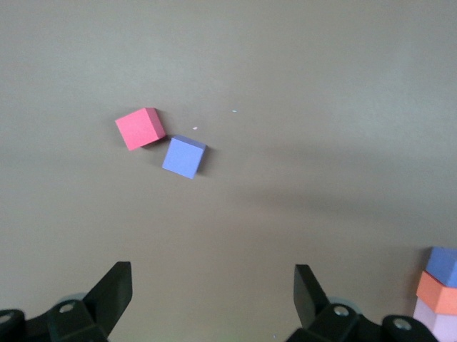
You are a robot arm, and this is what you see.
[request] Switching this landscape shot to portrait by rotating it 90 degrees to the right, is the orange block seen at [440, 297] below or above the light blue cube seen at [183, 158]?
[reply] below
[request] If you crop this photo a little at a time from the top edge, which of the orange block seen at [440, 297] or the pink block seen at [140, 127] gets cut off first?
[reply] the pink block
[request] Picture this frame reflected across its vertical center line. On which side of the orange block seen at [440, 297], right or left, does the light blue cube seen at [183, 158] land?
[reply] right
